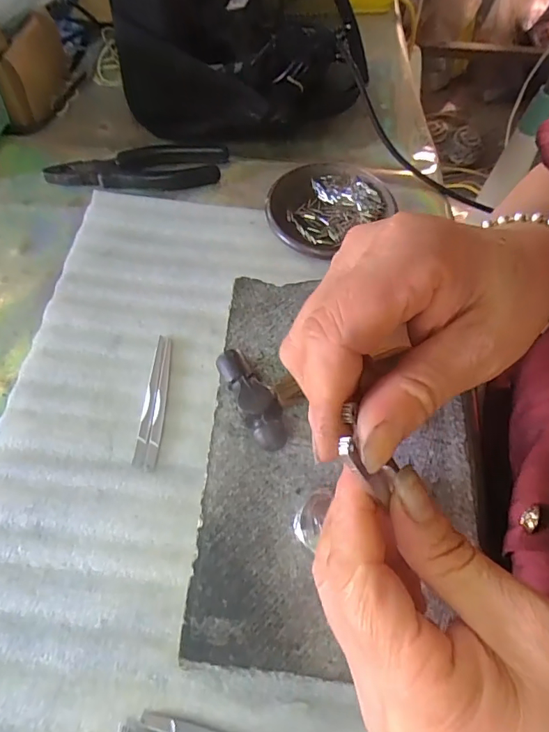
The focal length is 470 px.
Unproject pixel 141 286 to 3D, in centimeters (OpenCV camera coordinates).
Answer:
(-11.0, -6.6, 38.8)

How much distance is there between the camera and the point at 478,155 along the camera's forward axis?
1.224 meters

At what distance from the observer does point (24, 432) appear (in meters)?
0.324

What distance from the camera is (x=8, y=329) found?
1.212 ft

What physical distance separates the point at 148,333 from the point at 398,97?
400 mm

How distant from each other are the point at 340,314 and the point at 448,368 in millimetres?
41

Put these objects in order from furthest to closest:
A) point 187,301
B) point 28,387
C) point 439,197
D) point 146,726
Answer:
point 439,197 > point 187,301 > point 28,387 > point 146,726

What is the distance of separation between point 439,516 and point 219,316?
254 mm

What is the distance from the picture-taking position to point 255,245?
0.408 metres

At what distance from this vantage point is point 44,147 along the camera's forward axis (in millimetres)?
472

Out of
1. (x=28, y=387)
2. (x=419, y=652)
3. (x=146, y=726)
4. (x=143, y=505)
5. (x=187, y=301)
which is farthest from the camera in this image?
(x=187, y=301)

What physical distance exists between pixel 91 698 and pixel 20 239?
356mm

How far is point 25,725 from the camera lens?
0.823 feet

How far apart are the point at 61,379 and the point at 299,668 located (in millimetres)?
248

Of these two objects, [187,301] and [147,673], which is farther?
[187,301]

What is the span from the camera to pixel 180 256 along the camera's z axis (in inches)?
15.95

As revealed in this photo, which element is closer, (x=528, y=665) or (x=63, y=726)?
(x=528, y=665)

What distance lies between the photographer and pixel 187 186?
0.440m

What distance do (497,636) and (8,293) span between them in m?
0.402

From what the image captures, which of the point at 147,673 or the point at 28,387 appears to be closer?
the point at 147,673

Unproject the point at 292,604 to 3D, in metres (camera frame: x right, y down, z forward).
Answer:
(0.009, 0.118, 0.232)

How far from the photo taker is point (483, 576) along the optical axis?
0.147 m

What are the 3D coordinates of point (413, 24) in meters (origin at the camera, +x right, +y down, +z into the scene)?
(0.240, -0.590, 0.807)
